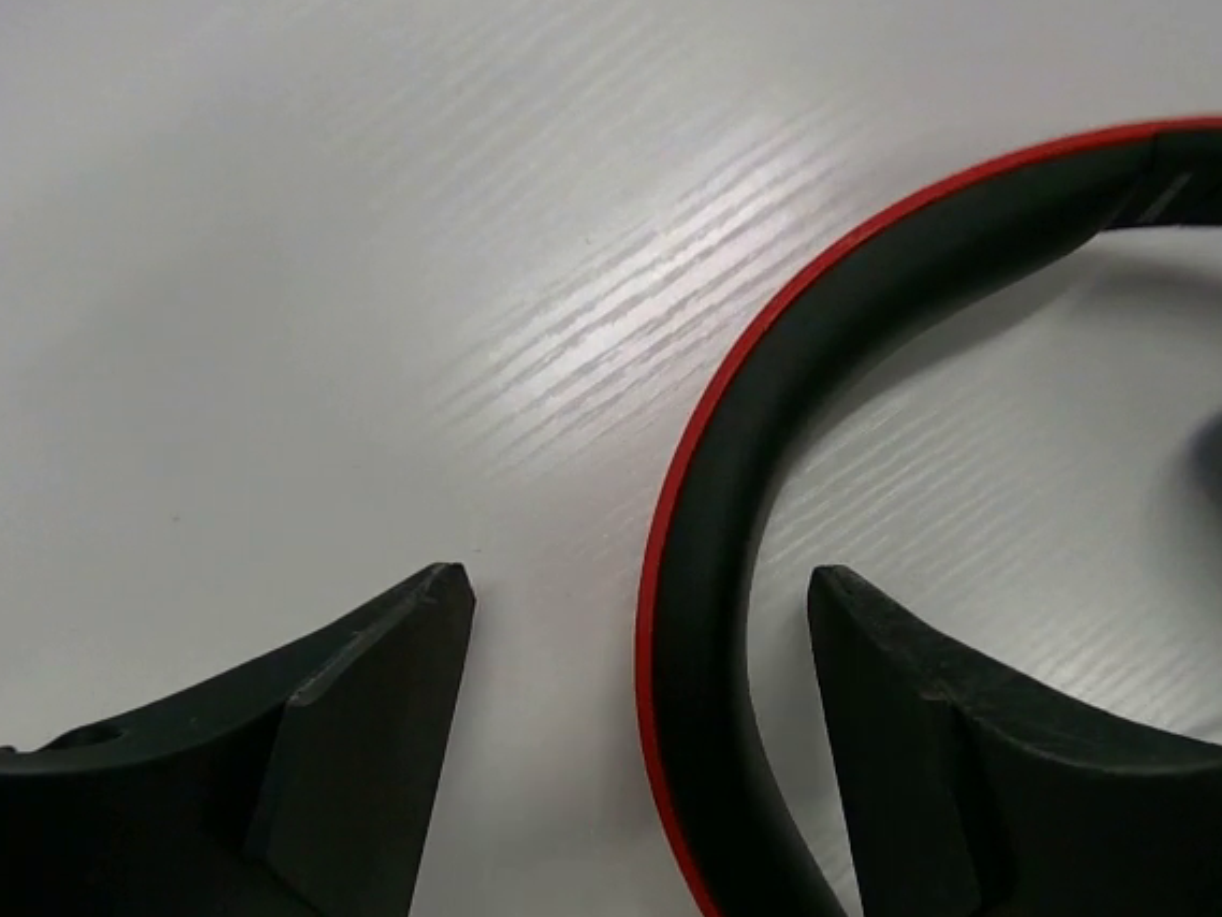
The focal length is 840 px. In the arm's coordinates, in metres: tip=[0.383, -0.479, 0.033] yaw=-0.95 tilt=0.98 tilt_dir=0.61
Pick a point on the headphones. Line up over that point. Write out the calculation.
Headphones: pixel (993, 224)
Where the gripper would land: (635, 579)
Offset right in the image: about 0.059 m
Offset up in the image: about 0.058 m
Image right, in the arm's axes = (cos(yaw), sin(yaw)) = (cos(-0.95), sin(-0.95)) = (0.582, -0.813)
Image up, in the arm's axes = (-sin(yaw), cos(yaw)) = (0.813, 0.582)
Move = offset right * image right + offset up * image up = 0.059 * (0.582, -0.813) + 0.058 * (0.813, 0.582) = (0.081, -0.014) m
New position = tip + move = (0.383, -0.479) + (0.081, -0.014) = (0.464, -0.493) m
Length of the move = sqrt(0.081^2 + (-0.014)^2) = 0.082 m
Already lined up (within 0.02 m)? 0.082 >= 0.02, so no
